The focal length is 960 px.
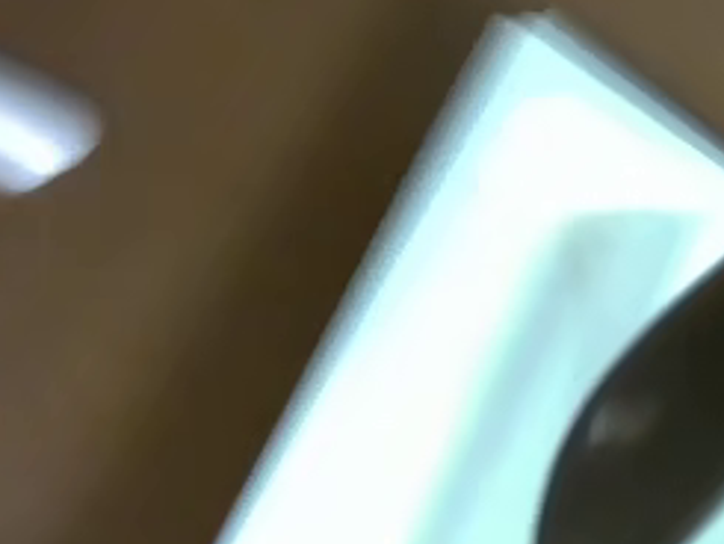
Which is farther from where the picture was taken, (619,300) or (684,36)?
(684,36)

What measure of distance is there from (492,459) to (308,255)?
0.317 ft

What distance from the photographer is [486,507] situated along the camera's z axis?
1.110 ft

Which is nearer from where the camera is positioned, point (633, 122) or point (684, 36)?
point (633, 122)

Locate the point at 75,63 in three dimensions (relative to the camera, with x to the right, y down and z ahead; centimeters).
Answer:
(-8.6, -6.5, 32.7)

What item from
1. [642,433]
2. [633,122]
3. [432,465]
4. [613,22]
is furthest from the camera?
[613,22]

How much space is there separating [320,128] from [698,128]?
15.5 centimetres

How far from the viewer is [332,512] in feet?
1.077

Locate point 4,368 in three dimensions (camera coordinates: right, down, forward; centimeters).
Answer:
(-10.2, 2.9, 31.2)

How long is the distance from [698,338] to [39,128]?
28.0 centimetres

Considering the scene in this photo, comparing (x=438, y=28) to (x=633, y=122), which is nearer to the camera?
(x=633, y=122)

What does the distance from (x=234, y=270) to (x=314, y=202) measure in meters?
0.035

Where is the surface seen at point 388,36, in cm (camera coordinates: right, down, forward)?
(1.1, -8.4, 35.3)

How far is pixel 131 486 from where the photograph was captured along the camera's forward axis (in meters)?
0.314

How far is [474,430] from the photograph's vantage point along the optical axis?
0.343m

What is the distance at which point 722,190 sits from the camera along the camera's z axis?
1.060 feet

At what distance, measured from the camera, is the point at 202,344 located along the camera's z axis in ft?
1.064

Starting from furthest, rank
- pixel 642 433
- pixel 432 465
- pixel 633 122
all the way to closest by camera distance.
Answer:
pixel 432 465, pixel 633 122, pixel 642 433

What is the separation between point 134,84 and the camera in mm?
331

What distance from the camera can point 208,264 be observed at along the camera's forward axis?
328mm

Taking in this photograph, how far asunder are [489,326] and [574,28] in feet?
0.405

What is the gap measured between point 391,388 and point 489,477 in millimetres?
48

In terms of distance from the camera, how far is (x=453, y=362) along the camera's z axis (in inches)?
13.59
